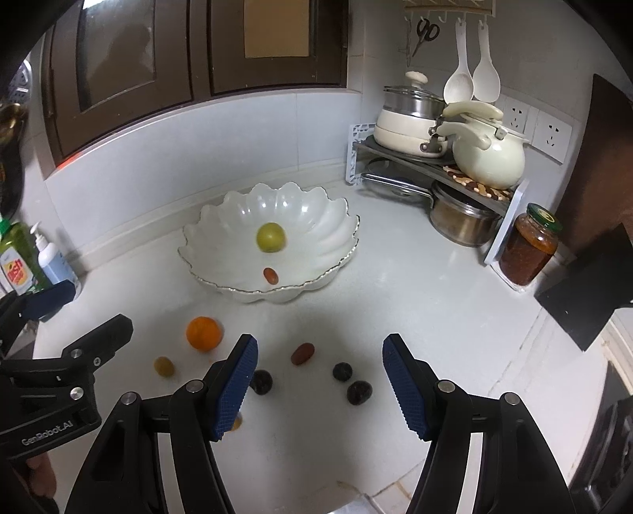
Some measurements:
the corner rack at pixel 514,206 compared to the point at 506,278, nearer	the corner rack at pixel 514,206
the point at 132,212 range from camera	0.397 metres
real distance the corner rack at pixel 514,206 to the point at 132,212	0.722 metres
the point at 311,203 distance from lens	0.452 metres
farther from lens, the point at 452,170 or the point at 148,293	the point at 452,170
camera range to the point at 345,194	0.576 metres
